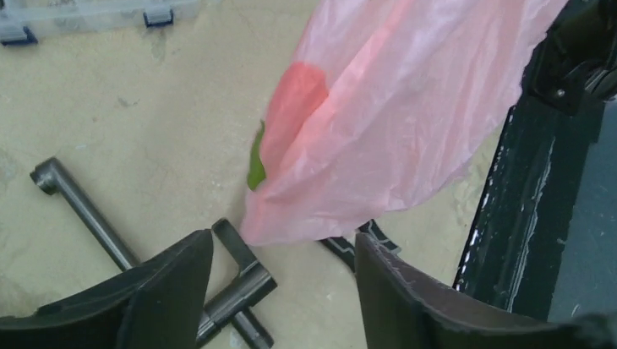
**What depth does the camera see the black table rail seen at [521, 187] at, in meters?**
The estimated depth of the black table rail seen at [521, 187] from the camera is 0.419m.

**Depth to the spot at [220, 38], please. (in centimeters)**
The spot at [220, 38] has a depth from the camera of 36.4cm.

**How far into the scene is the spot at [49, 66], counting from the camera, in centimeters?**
In camera coordinates, the spot at [49, 66] has a depth of 31.5cm.

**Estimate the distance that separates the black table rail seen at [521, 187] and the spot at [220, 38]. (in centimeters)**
The estimated distance from the spot at [220, 38] to the black table rail seen at [521, 187] is 37.0cm.

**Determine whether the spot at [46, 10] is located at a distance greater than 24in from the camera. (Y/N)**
N

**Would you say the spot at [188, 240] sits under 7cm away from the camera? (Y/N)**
N

